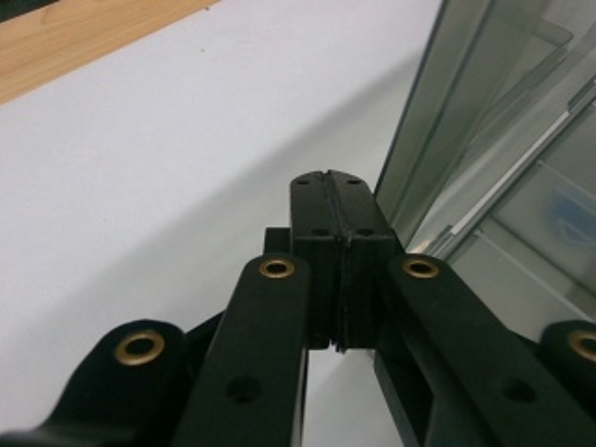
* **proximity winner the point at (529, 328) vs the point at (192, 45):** The point at (529, 328).
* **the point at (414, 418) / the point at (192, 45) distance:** 24.3 cm.
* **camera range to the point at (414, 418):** 6.9 cm.
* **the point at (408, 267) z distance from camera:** 7.8 cm.
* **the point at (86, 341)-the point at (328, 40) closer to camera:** The point at (86, 341).
